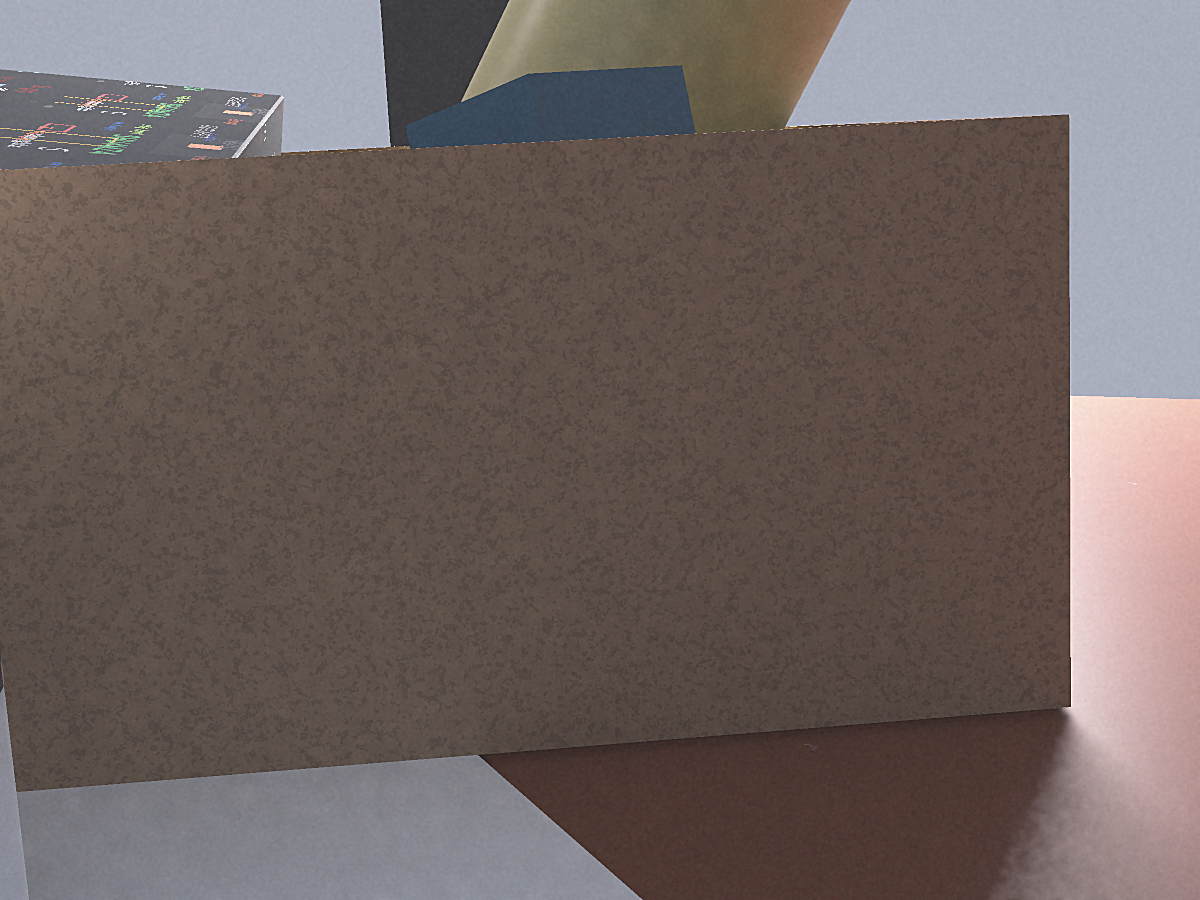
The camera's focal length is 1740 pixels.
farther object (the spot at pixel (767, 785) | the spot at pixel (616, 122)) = The spot at pixel (616, 122).
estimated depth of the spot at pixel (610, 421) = 33.9 cm.
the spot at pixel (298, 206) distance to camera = 32.7 cm.
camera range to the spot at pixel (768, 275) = 33.7 cm.
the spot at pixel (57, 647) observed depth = 33.7 cm.
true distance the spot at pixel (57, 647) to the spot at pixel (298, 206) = 9.7 cm.
